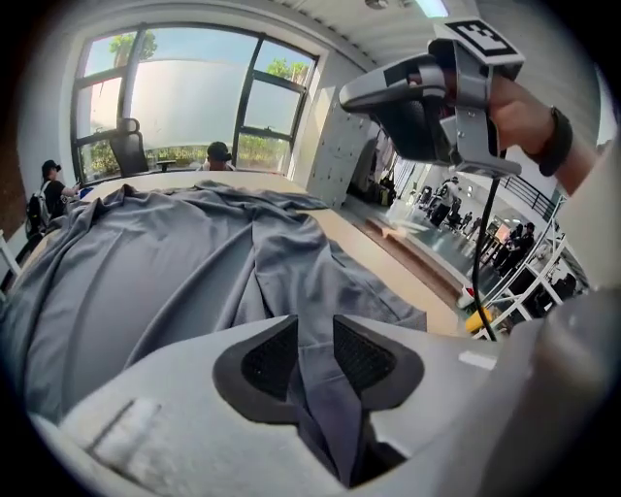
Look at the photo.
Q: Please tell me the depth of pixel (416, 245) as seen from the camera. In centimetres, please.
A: Close to 200.6 cm.
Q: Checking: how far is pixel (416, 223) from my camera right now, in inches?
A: It's about 114.1 in away.
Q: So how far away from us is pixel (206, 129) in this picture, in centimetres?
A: Around 141.5 cm.
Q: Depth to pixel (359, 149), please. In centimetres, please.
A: I'd say 206.7 cm.
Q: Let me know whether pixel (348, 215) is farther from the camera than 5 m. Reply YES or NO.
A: NO
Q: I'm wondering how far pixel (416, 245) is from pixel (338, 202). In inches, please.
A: Estimated: 59.3 in.
